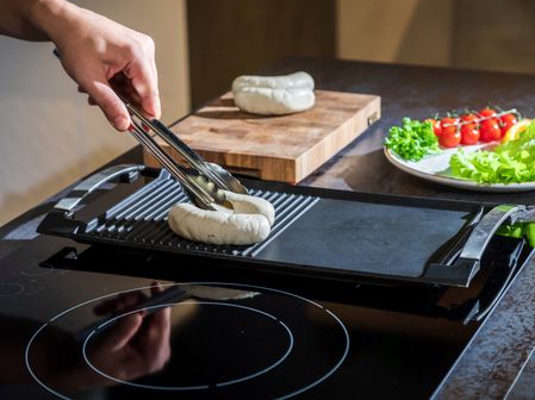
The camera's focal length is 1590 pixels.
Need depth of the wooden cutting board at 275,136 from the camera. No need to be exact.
6 feet
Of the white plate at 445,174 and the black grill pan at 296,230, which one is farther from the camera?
the white plate
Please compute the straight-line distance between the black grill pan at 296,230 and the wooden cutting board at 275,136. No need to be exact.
1 foot
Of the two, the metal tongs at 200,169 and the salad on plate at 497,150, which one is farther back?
the salad on plate
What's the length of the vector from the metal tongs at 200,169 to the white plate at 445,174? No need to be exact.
1 foot
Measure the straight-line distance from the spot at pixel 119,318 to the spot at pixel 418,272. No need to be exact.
1 foot
